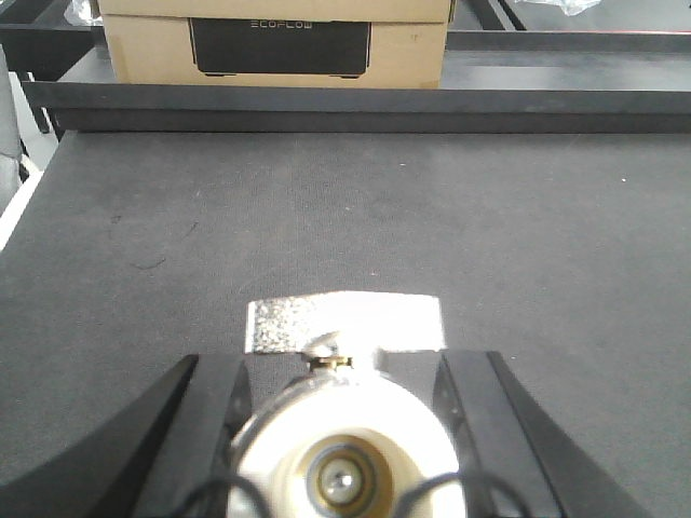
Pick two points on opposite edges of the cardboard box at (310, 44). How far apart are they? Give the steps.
Real size ≈ 47.4 cm
Edges: (108, 44), (444, 44)
Apparent size = 444 − 108 = 336 px
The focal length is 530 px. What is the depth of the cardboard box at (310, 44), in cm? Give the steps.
Distance from the camera = focal length × real size ÷ apparent size = 530 × 47.4 ÷ 336 = 74.8 cm
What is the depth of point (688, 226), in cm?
70.8
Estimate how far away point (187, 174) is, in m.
0.746
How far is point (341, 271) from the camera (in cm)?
62.7
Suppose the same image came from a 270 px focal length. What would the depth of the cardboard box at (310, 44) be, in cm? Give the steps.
Distance from the camera = focal length × real size ÷ apparent size = 270 × 47.4 ÷ 336 = 38.1 cm
